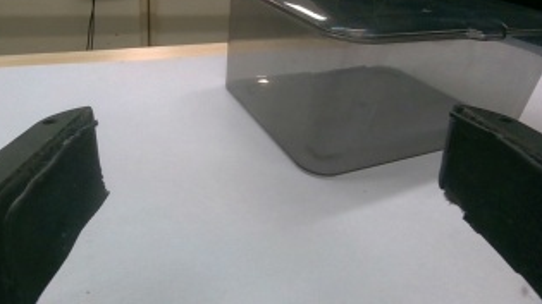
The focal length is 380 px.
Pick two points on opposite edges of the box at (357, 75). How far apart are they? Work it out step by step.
Real size ≈ 25.6 cm
Opposite edges: (228, 70), (536, 83)
Size in the image = √((536 − 228)² + (83 − 70)²) = 308 px
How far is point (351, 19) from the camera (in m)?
0.221
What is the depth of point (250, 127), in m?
0.304
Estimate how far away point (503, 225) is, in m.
0.076
